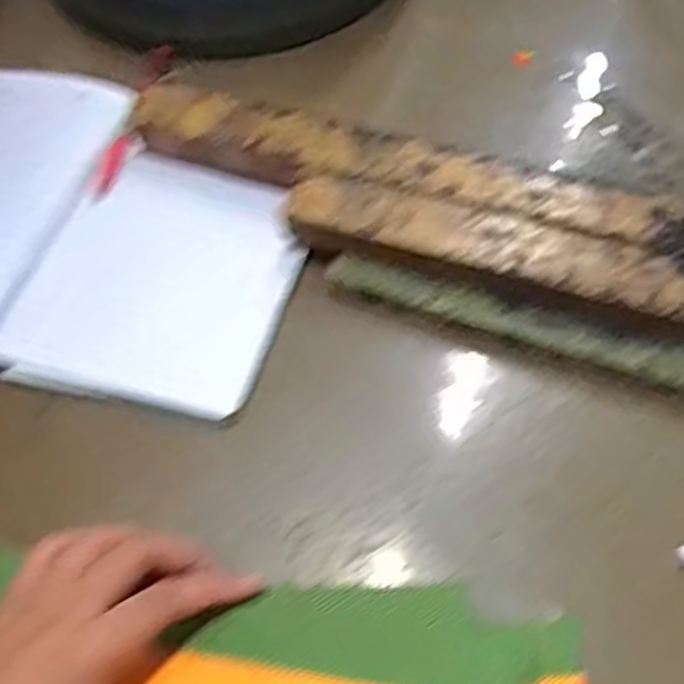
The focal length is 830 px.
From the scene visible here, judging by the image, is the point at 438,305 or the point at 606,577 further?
the point at 438,305

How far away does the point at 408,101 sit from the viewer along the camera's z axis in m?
0.557

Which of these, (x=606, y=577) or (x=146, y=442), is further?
(x=146, y=442)

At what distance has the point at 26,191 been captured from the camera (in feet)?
1.666

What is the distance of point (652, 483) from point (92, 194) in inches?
14.15

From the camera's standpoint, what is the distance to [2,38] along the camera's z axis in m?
0.604

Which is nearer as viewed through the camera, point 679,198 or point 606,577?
point 606,577

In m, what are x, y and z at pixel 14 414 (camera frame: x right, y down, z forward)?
(-0.171, 0.037, 0.451)

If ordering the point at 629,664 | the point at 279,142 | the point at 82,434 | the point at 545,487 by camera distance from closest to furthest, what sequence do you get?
the point at 629,664
the point at 545,487
the point at 82,434
the point at 279,142

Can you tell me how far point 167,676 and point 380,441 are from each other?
14.4cm

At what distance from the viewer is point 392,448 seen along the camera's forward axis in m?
0.422

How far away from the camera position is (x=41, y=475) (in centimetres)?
42.9

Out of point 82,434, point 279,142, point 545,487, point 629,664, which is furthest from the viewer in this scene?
point 279,142

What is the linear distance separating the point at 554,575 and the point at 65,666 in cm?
21.2

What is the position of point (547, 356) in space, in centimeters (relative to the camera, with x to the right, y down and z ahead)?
(10.9, 0.7, 43.1)

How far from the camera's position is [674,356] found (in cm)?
41.4

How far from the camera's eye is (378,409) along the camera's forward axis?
432mm

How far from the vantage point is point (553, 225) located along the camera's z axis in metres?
0.436

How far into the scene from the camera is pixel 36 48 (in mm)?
612

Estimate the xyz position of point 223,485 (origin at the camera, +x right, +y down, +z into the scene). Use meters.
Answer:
(-0.058, 0.070, 0.419)

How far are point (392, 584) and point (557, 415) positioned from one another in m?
0.118

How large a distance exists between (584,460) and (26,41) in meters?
0.489
